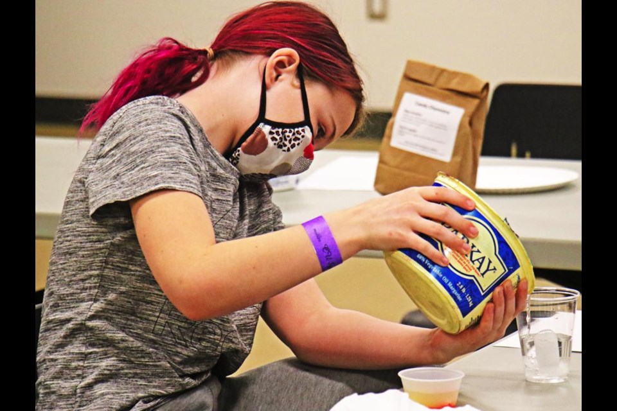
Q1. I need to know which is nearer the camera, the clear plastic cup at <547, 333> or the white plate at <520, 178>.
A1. clear plastic cup

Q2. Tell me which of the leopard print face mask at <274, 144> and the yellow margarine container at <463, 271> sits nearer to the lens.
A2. yellow margarine container

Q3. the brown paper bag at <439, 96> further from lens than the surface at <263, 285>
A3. Yes.

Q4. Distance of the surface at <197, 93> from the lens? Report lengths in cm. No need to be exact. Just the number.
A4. 162

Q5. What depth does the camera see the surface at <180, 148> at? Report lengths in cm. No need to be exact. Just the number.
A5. 149

